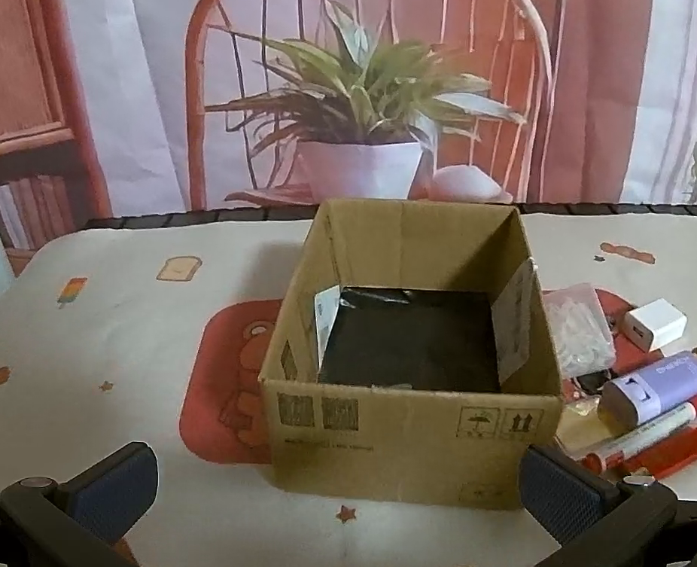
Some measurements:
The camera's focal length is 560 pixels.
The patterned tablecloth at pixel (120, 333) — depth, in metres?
around 0.474 metres
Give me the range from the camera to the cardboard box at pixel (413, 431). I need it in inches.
around 10.9 inches
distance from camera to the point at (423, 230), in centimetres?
around 44.2 centimetres
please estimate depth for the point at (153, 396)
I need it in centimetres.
around 40.9 centimetres
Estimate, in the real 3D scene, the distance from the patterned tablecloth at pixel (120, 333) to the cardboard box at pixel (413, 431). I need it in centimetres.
around 30.9 centimetres
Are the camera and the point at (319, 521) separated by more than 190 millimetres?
yep
